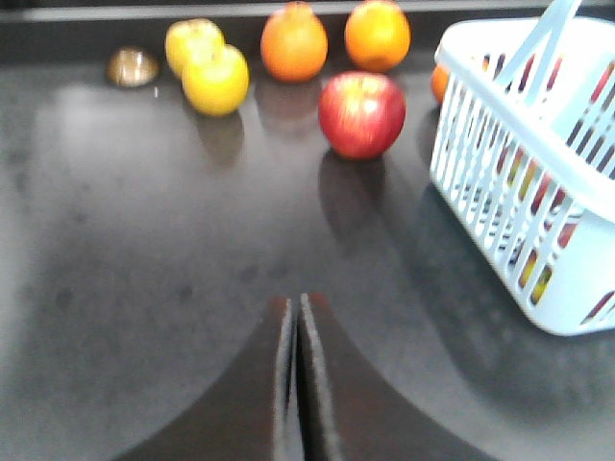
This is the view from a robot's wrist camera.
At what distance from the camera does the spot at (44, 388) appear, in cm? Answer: About 32.2 cm
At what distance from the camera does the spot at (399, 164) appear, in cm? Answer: About 53.8 cm
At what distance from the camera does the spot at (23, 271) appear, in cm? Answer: About 39.9 cm
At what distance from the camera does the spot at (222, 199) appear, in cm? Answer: About 48.2 cm
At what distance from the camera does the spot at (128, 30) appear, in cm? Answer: About 67.7 cm
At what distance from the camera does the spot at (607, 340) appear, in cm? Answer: About 37.0 cm
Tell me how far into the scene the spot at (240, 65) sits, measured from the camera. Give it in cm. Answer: About 58.9 cm
